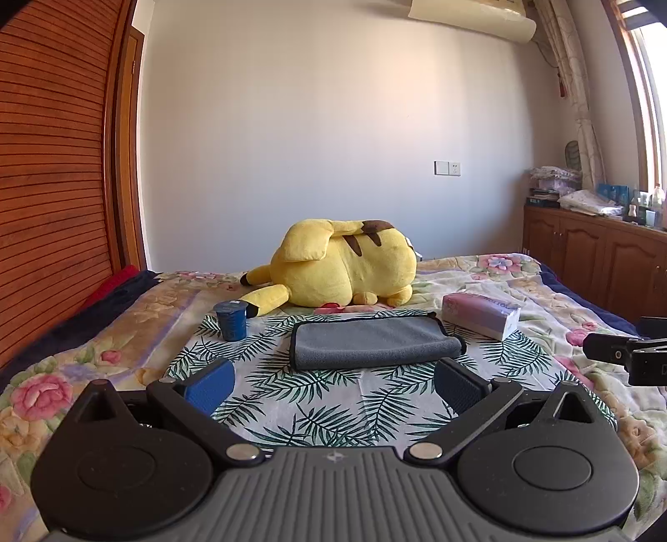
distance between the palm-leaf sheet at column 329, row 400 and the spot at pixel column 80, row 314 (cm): 60.2
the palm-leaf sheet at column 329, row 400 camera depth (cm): 39.0
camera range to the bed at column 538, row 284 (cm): 87.4
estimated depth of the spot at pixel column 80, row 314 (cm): 53.0
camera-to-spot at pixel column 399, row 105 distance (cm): 151.6
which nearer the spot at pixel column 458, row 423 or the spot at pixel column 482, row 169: spot at pixel column 458, row 423
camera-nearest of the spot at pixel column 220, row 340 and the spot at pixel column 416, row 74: spot at pixel column 220, row 340
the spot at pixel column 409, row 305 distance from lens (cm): 77.8
